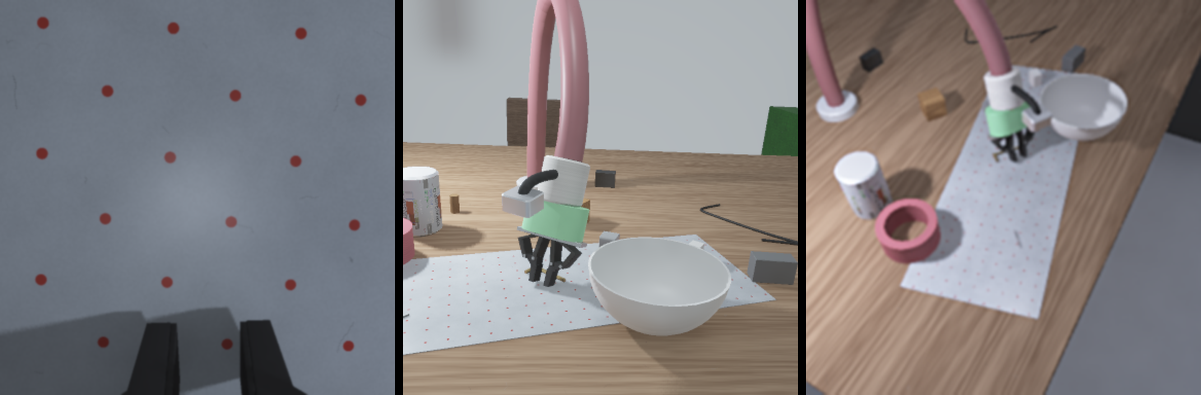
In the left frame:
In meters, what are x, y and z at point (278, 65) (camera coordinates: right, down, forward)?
(0.022, -0.036, 0.130)

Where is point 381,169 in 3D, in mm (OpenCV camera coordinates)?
(51, -8, 132)

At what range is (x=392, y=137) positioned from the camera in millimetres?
131

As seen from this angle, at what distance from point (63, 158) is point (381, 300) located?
9.7cm

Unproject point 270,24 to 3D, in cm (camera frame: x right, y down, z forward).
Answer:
(2.0, -4.7, 12.9)

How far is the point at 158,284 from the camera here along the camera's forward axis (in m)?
0.133

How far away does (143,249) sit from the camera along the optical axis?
132 mm

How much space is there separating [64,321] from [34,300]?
1.0cm

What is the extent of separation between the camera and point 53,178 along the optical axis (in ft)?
0.428

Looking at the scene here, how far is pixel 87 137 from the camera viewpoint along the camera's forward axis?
0.426 feet

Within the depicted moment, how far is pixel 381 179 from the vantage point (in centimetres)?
13.2

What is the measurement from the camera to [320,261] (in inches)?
5.25

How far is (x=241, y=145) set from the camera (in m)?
0.131

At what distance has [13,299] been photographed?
0.434ft

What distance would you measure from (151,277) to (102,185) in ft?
0.094
